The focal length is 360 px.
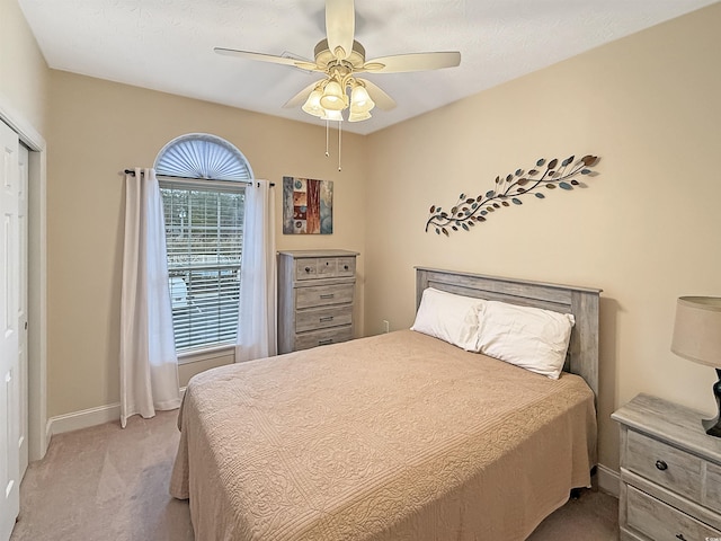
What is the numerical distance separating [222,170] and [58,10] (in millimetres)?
1587

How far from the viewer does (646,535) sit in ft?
5.62

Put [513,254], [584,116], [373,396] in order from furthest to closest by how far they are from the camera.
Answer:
[513,254] → [584,116] → [373,396]

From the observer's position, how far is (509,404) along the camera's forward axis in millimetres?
1781

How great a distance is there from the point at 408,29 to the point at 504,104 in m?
1.09

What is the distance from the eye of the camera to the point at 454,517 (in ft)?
4.20

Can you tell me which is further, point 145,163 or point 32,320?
point 145,163

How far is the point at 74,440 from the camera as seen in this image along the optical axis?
265cm

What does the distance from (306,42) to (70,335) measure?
8.97 ft

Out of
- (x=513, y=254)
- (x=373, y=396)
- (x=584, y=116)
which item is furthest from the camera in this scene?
(x=513, y=254)

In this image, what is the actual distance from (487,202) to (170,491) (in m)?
2.90

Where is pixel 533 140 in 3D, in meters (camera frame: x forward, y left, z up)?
(2.55, -1.23, 0.92)

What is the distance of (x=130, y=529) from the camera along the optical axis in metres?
1.86

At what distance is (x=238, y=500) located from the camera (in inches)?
46.1

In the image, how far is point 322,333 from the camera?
137 inches

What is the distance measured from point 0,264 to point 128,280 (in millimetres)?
1213

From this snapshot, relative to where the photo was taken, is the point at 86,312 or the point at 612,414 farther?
the point at 86,312

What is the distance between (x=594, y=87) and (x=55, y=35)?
3.29 meters

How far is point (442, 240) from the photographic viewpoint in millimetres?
3303

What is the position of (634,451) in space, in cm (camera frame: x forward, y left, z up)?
(176, -135, -89)

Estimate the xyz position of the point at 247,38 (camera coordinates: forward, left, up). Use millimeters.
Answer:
(2123, 670, 1371)

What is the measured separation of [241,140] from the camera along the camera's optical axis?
339 cm
